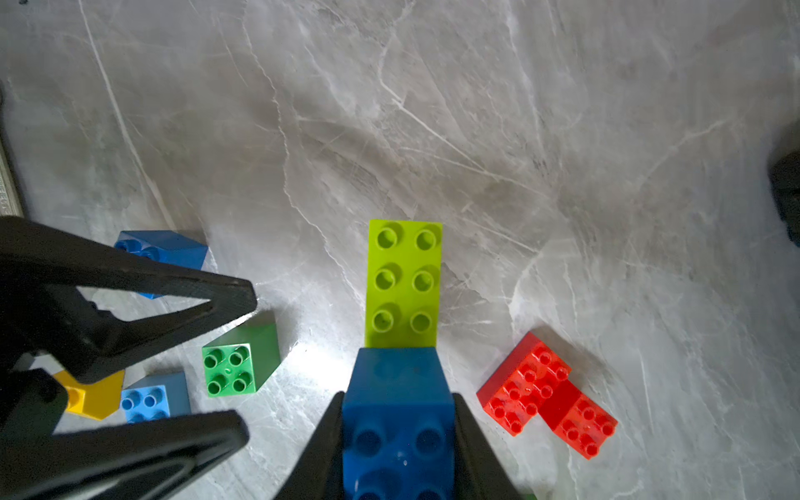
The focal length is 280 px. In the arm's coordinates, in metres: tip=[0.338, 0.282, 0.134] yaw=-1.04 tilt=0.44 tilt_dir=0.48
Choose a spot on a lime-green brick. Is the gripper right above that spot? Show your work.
Lime-green brick: at (405, 281)
Going straight down, the gripper lands at: (400, 409)
Gap right in the image ≈ 0.002 m
Gap up in the image ≈ 0.037 m
Image right, in the arm's axes = (cos(yaw), sin(yaw)) = (cos(-1.04), sin(-1.04)) = (0.506, -0.862)
Image up, in the arm's axes = (-sin(yaw), cos(yaw)) = (0.862, 0.506)
Move = gap right × image right + gap up × image up = 0.002 × (0.506, -0.862) + 0.037 × (0.862, 0.506) = (0.033, 0.017) m
Target = tip + move = (0.338, 0.282) + (0.033, 0.017) = (0.371, 0.299) m
Distance to move = √(0.033² + 0.017²) = 0.037 m
Lined up (within 0.02 m)? 0.037 ≥ 0.02, so no
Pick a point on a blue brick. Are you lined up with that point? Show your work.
Blue brick: at (396, 372)
Going straight down, the gripper lands at: (400, 409)
Gap right in the image ≈ -0.002 m
Gap up in the image ≈ 0.010 m
Image right, in the arm's axes = (cos(yaw), sin(yaw)) = (cos(-1.04), sin(-1.04)) = (0.506, -0.862)
Image up, in the arm's axes = (-sin(yaw), cos(yaw)) = (0.862, 0.506)
Move = gap right × image right + gap up × image up = -0.002 × (0.506, -0.862) + 0.010 × (0.862, 0.506) = (0.008, 0.007) m
Target = tip + move = (0.338, 0.282) + (0.008, 0.007) = (0.346, 0.289) m
Distance to move = √(0.008² + 0.007²) = 0.011 m
Lined up (within 0.02 m)? 0.011 < 0.02, so yes
